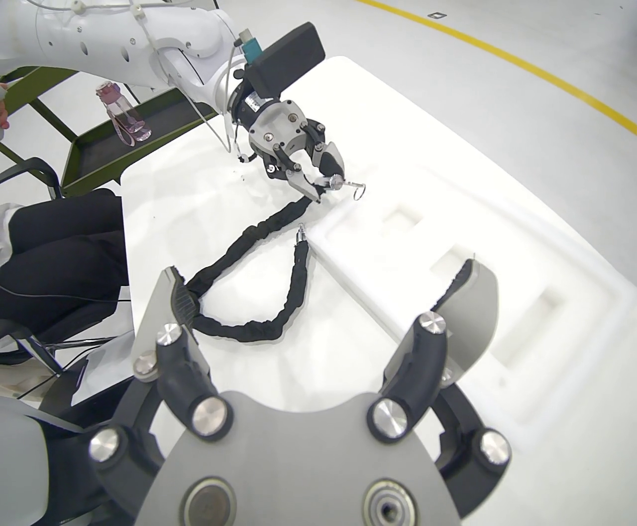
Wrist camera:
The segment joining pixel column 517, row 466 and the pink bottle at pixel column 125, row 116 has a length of 135.5 centimetres.
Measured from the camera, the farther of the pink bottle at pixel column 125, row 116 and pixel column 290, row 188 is the pink bottle at pixel column 125, row 116.
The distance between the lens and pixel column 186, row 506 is 4.3 centimetres.
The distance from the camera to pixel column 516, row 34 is 140.6 centimetres.
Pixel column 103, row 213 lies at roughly 59.4 centimetres from the camera.
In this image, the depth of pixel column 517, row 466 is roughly 19.7 centimetres.
